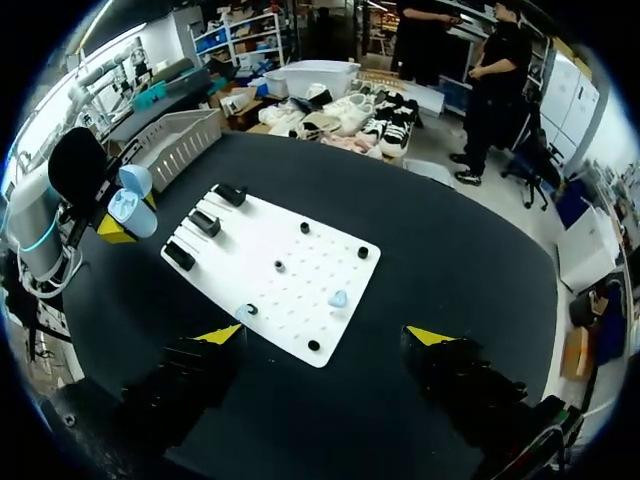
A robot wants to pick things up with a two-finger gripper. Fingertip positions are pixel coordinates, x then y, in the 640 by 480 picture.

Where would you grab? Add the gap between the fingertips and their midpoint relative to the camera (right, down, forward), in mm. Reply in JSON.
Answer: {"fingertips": [[175, 271], [191, 247]], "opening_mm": 43, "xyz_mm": [-200, 11, 252]}

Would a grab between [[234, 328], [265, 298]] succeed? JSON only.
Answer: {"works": true}

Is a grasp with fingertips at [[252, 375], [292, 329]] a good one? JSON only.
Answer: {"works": false, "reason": "misses"}

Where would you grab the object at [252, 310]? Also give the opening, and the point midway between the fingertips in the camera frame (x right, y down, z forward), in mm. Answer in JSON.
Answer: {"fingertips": [[237, 340], [261, 288]], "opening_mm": 66, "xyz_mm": [-83, 70, 216]}

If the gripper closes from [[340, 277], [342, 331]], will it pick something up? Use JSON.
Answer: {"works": true}

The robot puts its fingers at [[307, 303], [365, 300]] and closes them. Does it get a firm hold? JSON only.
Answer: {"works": true}

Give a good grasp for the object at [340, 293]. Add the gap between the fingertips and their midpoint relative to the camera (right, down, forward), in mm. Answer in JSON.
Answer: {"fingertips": [[319, 302], [354, 305]], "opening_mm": 38, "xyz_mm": [13, 56, 219]}

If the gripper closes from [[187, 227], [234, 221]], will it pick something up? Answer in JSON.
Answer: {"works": true}

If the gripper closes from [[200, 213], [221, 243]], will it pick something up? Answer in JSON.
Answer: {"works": true}

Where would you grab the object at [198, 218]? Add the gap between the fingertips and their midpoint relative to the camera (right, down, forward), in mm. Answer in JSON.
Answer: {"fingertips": [[190, 224], [231, 233]], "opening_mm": 86, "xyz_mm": [-168, -33, 274]}

